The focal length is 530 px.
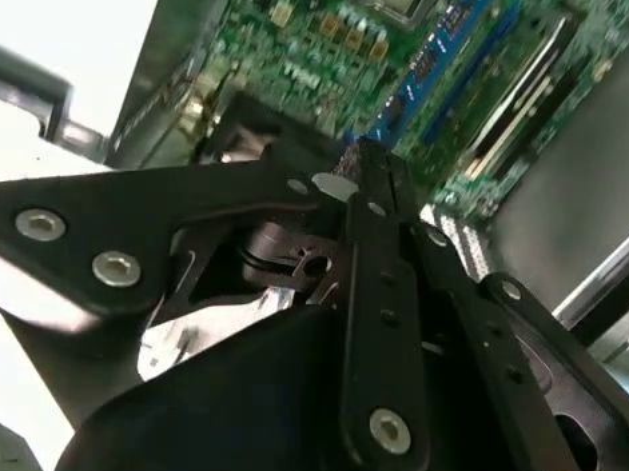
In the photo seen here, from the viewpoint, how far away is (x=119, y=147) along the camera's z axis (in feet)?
0.850

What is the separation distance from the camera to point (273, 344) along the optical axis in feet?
0.266

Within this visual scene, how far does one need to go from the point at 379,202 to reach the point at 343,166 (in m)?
0.032

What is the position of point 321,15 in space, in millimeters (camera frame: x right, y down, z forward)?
(4, -144, 337)

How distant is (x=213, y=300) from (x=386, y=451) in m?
0.056

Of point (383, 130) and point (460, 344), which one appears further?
point (383, 130)

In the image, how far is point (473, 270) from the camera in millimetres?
358

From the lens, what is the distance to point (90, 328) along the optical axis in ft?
0.233

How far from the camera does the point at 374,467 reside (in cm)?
6.2

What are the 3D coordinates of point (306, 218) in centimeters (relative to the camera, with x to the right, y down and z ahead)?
(-0.2, -0.4, 12.3)

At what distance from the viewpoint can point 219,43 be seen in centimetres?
35.3

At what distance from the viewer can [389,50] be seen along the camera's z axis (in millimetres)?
347

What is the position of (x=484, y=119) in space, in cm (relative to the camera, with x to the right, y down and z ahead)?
(9.8, -6.7, 29.8)

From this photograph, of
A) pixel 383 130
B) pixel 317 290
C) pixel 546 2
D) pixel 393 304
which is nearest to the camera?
pixel 393 304

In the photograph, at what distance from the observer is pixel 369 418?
6.7 centimetres

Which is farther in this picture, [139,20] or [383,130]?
[139,20]

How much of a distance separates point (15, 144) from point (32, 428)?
190 mm

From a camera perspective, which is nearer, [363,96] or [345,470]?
[345,470]

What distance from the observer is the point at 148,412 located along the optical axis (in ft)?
0.208

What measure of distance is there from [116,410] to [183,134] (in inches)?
10.49

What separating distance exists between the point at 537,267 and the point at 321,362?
289mm

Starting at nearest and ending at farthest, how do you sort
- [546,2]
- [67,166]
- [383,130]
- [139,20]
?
[383,130] → [139,20] → [67,166] → [546,2]

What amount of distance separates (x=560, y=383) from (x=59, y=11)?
21.9 cm
